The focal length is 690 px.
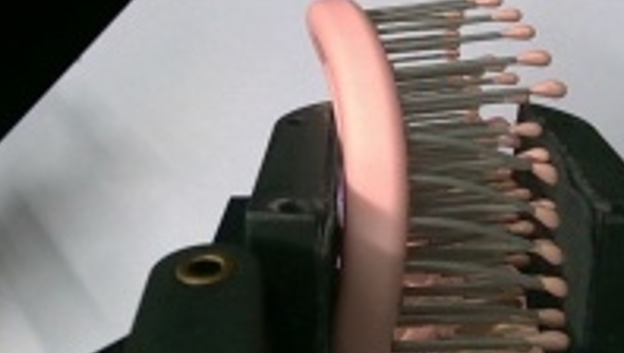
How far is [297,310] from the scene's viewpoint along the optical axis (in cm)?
7.7

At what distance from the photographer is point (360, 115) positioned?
0.086 m

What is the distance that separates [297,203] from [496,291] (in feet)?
0.111

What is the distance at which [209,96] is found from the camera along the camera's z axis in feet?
1.560

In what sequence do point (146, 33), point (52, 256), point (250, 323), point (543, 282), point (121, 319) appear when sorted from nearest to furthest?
1. point (250, 323)
2. point (543, 282)
3. point (121, 319)
4. point (52, 256)
5. point (146, 33)

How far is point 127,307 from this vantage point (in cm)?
43.1

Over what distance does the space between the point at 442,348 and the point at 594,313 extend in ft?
0.067

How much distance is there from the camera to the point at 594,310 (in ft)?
0.256

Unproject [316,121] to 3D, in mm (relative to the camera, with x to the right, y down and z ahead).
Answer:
(1, -8, 98)

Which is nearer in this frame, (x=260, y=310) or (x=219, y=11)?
(x=260, y=310)

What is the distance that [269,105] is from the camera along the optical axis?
0.444 metres

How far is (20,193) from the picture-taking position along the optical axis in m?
0.528

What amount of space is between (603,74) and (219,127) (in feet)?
0.796

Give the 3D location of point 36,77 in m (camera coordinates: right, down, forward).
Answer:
(-0.451, -0.166, 1.145)

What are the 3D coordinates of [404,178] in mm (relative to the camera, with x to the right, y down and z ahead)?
(11, 0, 84)

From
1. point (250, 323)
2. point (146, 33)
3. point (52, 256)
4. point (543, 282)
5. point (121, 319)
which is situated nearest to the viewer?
point (250, 323)

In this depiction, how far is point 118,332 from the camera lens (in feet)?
1.397

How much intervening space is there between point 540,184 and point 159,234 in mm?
371

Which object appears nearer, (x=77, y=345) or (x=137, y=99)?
(x=77, y=345)

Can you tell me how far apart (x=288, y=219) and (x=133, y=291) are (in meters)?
0.379

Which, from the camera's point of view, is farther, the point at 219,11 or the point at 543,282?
the point at 219,11

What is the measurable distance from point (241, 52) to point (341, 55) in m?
0.398

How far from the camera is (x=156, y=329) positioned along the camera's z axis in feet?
0.208
